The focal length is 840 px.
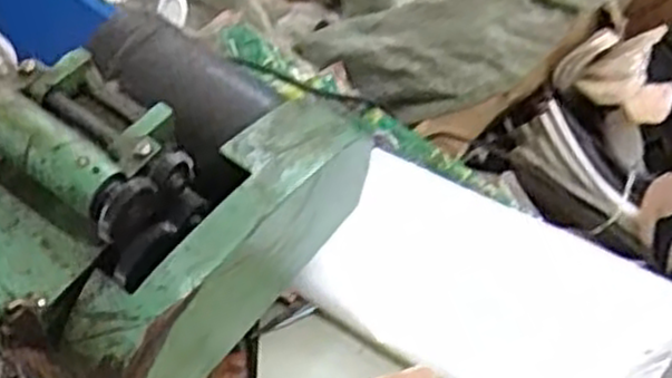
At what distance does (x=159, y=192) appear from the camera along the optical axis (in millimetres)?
470

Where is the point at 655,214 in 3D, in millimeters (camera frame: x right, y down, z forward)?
(381, 36, 1105)

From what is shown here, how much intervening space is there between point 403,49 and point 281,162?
1.809 ft

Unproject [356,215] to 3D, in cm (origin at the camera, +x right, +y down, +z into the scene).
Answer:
(1.6, 2.4, 75.3)

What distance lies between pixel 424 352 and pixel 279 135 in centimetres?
26.3

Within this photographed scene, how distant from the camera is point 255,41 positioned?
88.2 centimetres

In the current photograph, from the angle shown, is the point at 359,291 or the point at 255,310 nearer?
the point at 255,310

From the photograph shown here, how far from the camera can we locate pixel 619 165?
1197 millimetres

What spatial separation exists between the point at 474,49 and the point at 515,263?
0.349m

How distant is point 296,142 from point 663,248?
0.624 meters

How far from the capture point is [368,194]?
760 millimetres

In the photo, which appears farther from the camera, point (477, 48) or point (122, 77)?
point (477, 48)

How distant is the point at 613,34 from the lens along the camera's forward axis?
120.5 centimetres

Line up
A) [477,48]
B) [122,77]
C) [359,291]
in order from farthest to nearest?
1. [477,48]
2. [359,291]
3. [122,77]

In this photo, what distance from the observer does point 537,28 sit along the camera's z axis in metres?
1.068

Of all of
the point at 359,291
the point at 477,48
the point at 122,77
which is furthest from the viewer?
the point at 477,48

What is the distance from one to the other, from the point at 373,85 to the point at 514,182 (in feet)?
0.802

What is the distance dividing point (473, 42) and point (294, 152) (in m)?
0.551

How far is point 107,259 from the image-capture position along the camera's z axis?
476 millimetres

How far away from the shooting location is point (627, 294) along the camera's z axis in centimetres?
77.1

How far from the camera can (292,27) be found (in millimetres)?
1279

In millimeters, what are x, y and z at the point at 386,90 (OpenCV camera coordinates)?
(56, -117, 1063)
